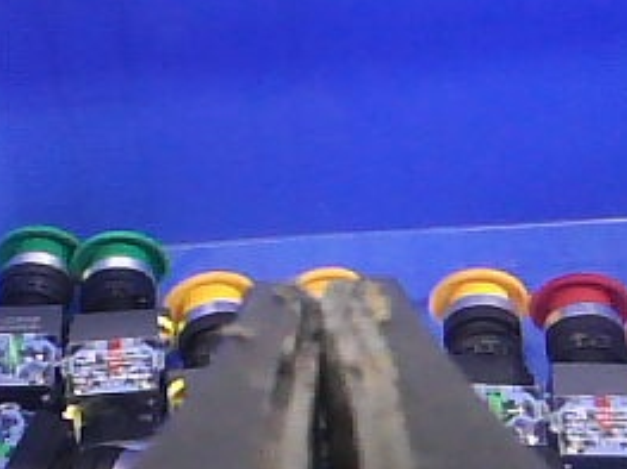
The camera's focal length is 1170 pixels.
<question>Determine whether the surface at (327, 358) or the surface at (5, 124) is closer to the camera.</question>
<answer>The surface at (327, 358)</answer>
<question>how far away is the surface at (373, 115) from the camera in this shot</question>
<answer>466 mm</answer>
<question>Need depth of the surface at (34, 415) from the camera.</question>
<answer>407 mm</answer>
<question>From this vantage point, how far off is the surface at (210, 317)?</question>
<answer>437 mm</answer>
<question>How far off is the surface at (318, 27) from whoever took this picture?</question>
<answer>437 mm</answer>
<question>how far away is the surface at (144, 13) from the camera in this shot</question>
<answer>428 mm</answer>
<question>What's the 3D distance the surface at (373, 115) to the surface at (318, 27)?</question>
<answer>48 mm</answer>
